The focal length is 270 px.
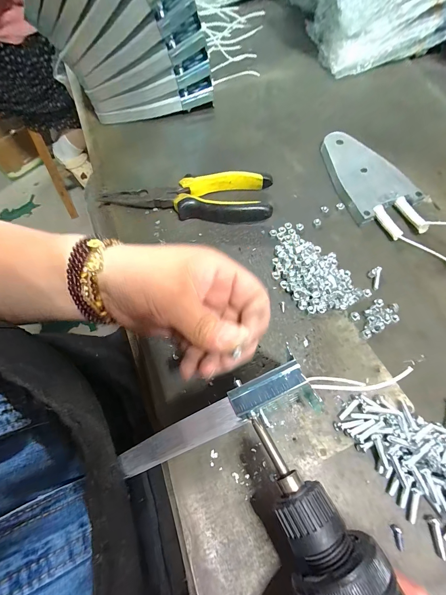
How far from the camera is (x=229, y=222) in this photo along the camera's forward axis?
11.96 inches

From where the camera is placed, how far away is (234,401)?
0.475 feet

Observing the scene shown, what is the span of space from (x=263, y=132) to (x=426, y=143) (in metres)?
0.206

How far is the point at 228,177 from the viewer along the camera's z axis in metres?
0.310

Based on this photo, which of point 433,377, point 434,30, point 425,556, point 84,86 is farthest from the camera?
point 434,30

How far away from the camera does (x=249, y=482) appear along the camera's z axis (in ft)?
0.619

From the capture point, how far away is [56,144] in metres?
1.083

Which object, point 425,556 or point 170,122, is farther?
point 170,122

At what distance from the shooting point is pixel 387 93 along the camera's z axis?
0.407m

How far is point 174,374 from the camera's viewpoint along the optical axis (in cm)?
22.9

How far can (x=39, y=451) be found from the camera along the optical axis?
0.418 ft

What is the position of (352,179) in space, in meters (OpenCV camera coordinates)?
(0.144, -0.129, 0.325)

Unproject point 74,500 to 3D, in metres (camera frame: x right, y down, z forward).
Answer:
(-0.079, 0.108, 0.125)

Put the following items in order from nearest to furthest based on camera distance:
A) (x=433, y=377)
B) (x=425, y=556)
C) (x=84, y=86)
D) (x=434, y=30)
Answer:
(x=425, y=556) < (x=433, y=377) < (x=84, y=86) < (x=434, y=30)

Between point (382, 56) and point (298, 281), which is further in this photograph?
point (382, 56)

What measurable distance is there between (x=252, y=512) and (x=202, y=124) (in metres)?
0.442

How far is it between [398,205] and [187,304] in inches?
10.89

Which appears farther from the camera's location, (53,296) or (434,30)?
(434,30)

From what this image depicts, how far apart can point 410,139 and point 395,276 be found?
0.220 m

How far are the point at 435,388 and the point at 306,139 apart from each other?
0.325 m

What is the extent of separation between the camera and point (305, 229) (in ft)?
0.987

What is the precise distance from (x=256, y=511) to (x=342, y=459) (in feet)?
0.251

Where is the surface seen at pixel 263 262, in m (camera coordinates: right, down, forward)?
(0.040, -0.032, 0.281)
